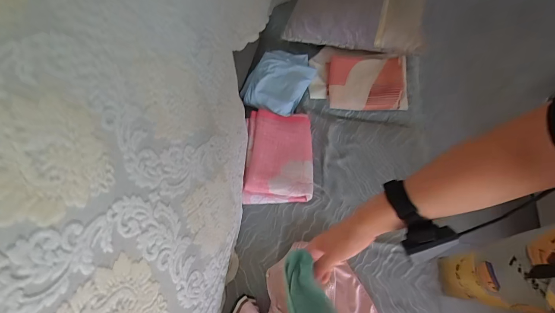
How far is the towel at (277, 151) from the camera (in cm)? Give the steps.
Edge pixels: (268, 110), (268, 203)
Actual size ≈ 27.1 cm
Apparent size = 203 - 110 = 93 px
Focal length ≈ 290 px
Depth = focal length × actual size / apparent size = 290 × 27.1 / 93 = 84.5 cm
